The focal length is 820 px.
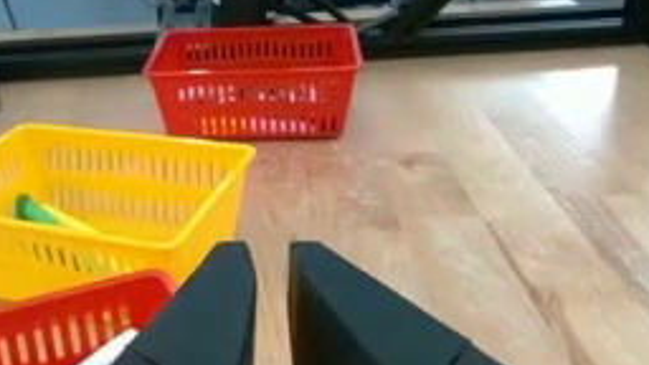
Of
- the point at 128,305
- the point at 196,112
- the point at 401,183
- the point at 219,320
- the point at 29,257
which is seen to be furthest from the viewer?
the point at 196,112

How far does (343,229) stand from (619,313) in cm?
14.9

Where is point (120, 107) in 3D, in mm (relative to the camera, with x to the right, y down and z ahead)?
(-173, -63, 675)

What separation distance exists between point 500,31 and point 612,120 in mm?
188

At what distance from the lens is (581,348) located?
0.40 meters

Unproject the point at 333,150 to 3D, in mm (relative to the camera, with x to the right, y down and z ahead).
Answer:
(4, -23, 592)

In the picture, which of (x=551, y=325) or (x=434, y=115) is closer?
(x=551, y=325)

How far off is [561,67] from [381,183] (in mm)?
277

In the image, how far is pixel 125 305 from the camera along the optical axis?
341mm

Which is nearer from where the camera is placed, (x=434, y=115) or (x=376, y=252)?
(x=376, y=252)

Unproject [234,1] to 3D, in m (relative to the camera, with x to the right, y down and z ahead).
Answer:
(-0.082, -0.164, 0.731)

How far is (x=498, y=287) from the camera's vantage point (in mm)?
438

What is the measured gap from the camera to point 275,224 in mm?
497

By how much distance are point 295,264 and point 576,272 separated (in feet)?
1.22

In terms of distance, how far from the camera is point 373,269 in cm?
45.1

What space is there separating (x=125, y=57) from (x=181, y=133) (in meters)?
0.20

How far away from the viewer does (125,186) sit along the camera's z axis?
0.48m

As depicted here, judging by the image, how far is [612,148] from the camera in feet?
1.92

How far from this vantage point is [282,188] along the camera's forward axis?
0.54 m

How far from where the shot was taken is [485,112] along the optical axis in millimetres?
647

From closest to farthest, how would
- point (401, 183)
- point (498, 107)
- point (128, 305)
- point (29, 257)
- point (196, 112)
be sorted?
point (128, 305) < point (29, 257) < point (401, 183) < point (196, 112) < point (498, 107)

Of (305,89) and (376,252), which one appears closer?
(376,252)

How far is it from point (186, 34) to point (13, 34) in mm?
265
